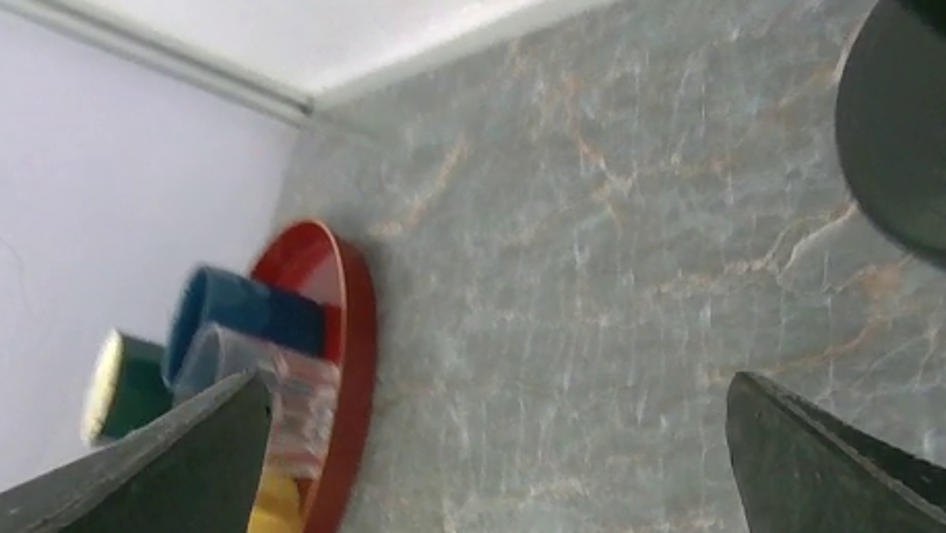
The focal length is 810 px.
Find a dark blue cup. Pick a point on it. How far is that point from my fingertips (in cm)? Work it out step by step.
Where the fingertips would meet: pixel (498, 391), depth ≈ 14.9 cm
Dark blue cup: pixel (267, 312), depth ≈ 53.9 cm
Forward = object depth − fingertip depth = 53.9 − 14.9 = 39.0 cm
Right of the fingertips ≈ -15.9 cm
Down from the fingertips ≈ 0.2 cm
Distance = √(forward² + right² + down²) = √(39.0² + (-15.9)² + 0.2²) = 42.1 cm
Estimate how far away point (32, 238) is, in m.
0.722
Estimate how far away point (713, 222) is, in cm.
30.0
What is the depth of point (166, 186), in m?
0.782
